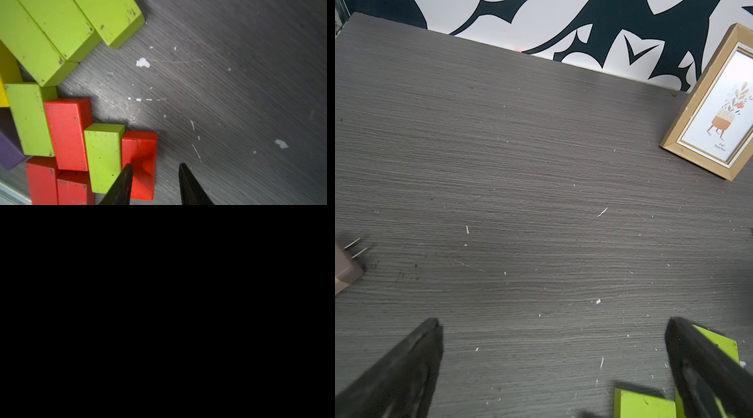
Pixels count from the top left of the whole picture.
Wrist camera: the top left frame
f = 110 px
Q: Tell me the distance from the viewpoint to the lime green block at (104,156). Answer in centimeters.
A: 9.6 cm
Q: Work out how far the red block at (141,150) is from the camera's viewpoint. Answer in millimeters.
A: 93 mm
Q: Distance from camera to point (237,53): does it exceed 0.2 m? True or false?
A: False
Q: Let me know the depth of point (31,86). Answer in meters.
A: 0.086 m
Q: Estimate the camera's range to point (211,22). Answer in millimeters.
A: 79 mm
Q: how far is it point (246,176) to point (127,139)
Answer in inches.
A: 4.4 in
